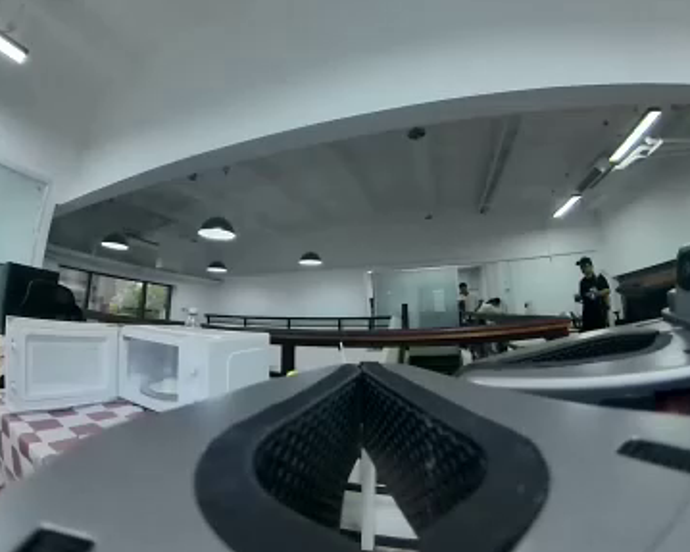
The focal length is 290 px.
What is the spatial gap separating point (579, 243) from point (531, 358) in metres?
6.294

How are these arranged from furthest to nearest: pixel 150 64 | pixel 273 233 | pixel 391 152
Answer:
1. pixel 273 233
2. pixel 391 152
3. pixel 150 64

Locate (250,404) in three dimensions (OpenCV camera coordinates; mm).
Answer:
(-27, 37, 81)

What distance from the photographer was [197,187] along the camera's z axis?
4356 mm

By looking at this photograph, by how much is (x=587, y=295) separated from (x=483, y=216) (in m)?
2.404

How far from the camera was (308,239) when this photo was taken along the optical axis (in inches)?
243.35

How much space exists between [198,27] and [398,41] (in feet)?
6.968

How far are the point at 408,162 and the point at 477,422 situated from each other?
13.853 ft

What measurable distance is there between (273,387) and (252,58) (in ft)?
8.101

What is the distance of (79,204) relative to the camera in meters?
2.654

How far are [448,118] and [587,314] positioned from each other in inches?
158.59

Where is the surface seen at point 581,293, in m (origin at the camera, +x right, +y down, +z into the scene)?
(3.508, 0.398, 3.674)

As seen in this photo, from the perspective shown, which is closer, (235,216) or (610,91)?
(610,91)

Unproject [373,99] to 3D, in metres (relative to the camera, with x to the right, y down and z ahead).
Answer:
(0.160, -0.972, 1.402)

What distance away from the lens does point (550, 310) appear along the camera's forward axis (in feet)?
15.550

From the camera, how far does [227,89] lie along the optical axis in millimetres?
1824

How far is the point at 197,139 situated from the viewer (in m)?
1.866

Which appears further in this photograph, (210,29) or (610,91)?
(210,29)

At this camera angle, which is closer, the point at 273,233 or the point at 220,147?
the point at 220,147

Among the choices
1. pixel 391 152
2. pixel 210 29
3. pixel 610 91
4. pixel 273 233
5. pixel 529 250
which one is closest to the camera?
pixel 610 91

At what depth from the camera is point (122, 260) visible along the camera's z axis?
512.9 cm

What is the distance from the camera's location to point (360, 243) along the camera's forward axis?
5936 millimetres

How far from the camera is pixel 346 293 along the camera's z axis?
237.25 inches
